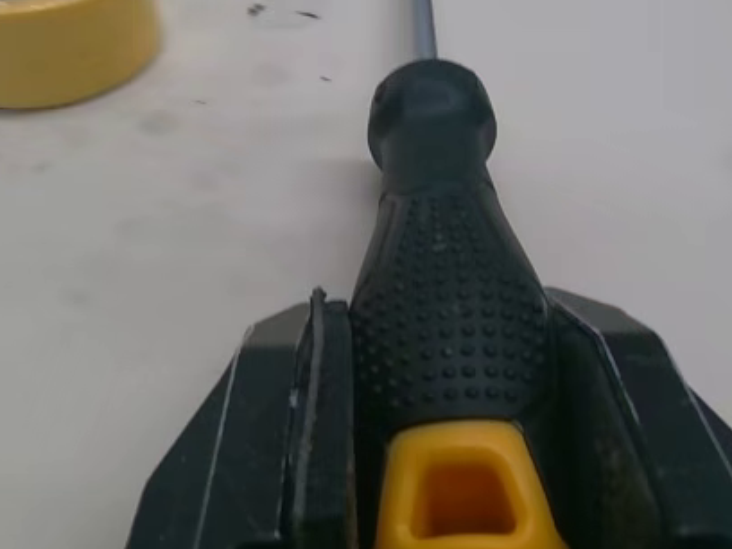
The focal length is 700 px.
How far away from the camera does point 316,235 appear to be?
0.411ft

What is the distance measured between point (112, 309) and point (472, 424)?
6.6 cm

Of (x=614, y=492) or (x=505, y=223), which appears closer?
(x=614, y=492)

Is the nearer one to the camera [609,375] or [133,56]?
[609,375]

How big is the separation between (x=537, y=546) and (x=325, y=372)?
2.7 centimetres

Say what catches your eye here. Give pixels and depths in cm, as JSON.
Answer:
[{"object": "black-and-yellow screwdriver", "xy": [451, 331], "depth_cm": 8.0}]

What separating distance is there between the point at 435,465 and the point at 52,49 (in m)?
0.12

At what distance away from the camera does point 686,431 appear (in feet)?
0.21

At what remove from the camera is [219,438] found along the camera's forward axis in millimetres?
64

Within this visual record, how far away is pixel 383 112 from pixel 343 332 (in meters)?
0.05

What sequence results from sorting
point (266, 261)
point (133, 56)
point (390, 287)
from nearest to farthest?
point (390, 287) < point (266, 261) < point (133, 56)

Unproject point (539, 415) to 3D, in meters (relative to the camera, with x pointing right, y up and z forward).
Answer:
(0.019, -0.016, 0.077)

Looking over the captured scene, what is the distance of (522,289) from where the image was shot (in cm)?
8.5

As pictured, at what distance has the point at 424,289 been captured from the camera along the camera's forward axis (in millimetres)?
85

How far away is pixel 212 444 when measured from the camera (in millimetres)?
63

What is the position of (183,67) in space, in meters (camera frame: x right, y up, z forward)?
(-0.041, 0.047, 0.163)

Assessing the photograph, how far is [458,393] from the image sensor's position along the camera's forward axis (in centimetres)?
7.7

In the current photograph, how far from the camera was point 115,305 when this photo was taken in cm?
11.5
